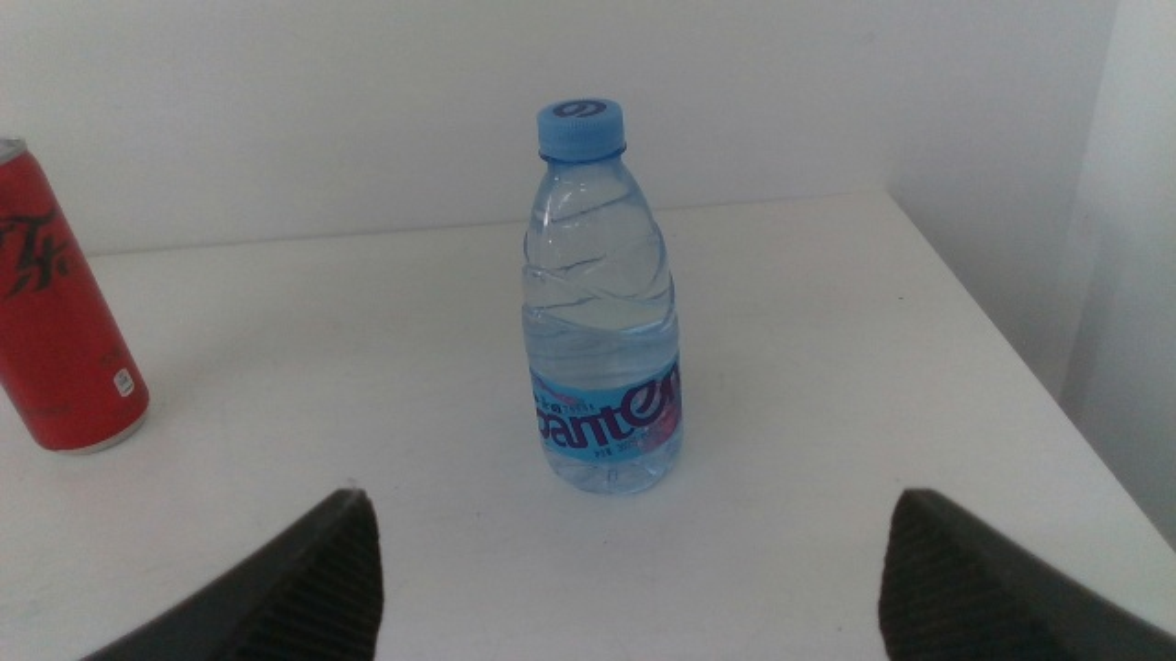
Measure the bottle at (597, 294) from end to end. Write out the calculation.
Physical size ≈ 16.5 cm
Endpoints: (588, 99), (608, 493)
Size in pixels = √((608 − 588)² + (493 − 99)²) = 395 px
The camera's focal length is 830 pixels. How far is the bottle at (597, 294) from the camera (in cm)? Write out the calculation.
Distance from the camera = focal length × physical size ÷ size in pixels = 830 × 16.5 ÷ 395 = 34.7 cm
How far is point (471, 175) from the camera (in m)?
0.625
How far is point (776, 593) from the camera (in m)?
0.313
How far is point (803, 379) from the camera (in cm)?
43.3
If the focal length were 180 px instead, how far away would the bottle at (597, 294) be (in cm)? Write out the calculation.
Distance from the camera = focal length × physical size ÷ size in pixels = 180 × 16.5 ÷ 395 = 7.5 cm
